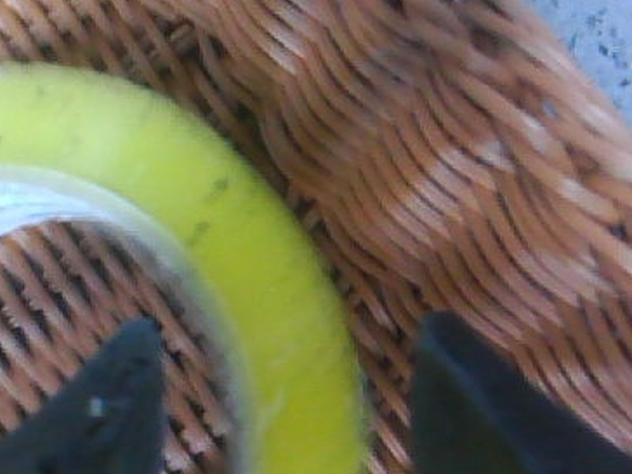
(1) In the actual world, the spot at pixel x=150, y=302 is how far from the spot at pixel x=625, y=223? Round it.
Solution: 9 centimetres.
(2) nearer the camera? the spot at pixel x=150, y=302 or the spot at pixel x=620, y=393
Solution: The spot at pixel x=620, y=393.
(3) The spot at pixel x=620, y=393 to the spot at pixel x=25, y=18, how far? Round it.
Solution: 14 centimetres.
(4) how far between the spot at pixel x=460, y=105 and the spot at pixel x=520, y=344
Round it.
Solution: 4 centimetres.
